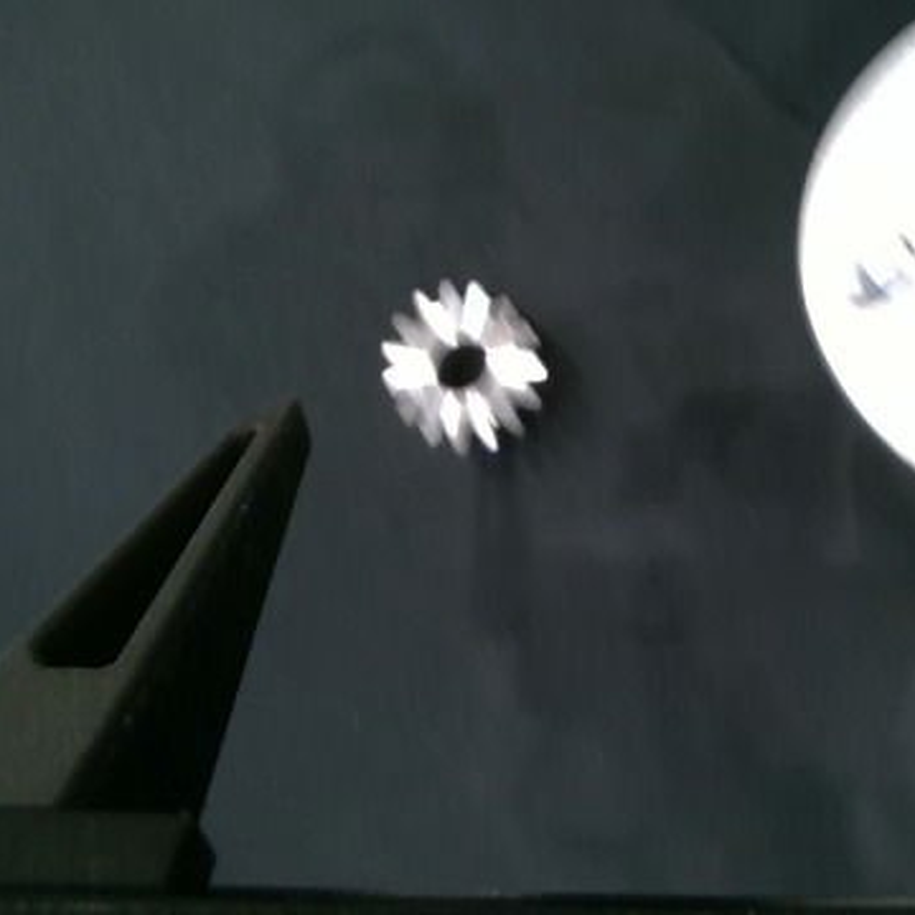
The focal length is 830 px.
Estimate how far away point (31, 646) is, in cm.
7.6
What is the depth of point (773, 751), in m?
0.235
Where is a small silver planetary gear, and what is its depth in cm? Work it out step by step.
Pixel: (463, 372)
Edge pixels: (413, 424), (515, 310)
Apparent size = √((515 - 413)² + (424 - 310)²) = 153 px
Physical size ≈ 4.0 cm
Distance from the camera = focal length × physical size / apparent size = 830 × 4.0 / 153 = 21.7 cm
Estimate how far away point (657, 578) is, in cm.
23.6
